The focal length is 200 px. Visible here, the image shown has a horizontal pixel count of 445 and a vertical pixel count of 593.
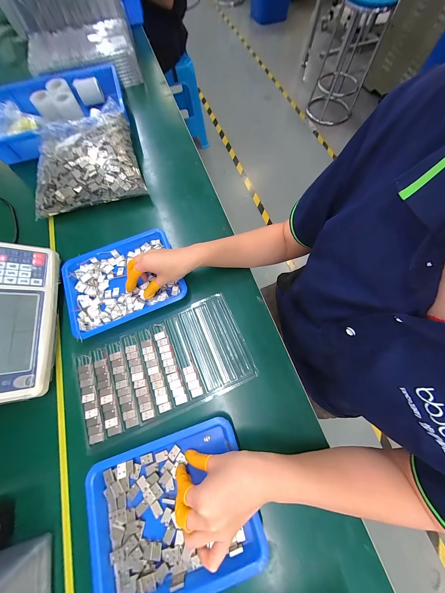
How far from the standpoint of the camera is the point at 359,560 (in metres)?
0.260

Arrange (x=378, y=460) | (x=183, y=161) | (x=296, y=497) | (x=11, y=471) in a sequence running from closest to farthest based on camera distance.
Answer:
(x=296, y=497) < (x=378, y=460) < (x=11, y=471) < (x=183, y=161)

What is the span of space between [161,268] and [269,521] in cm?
41.0

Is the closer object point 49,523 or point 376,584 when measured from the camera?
point 376,584

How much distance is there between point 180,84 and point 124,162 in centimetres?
141.3

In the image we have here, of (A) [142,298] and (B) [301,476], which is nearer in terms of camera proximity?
(B) [301,476]

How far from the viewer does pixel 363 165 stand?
0.203 metres

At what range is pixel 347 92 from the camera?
5.699ft

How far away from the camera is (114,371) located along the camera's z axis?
0.342 metres

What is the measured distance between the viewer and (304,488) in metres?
0.242

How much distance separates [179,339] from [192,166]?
437 mm

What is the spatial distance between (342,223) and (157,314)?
325mm

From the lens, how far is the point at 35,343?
33.2 cm

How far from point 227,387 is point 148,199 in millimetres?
462

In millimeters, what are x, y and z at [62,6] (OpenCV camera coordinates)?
(-467, -850, 580)

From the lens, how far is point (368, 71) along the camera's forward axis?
168.5cm

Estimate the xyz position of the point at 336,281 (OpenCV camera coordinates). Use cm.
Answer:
(13.5, -1.8, 23.4)

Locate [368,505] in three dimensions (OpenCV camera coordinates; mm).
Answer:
(179, 256, 242)

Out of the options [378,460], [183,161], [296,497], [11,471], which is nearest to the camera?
[296,497]

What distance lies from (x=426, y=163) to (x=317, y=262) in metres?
0.135

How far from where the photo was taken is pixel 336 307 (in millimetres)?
236

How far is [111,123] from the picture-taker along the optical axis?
0.472 meters

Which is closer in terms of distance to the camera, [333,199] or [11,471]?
[333,199]
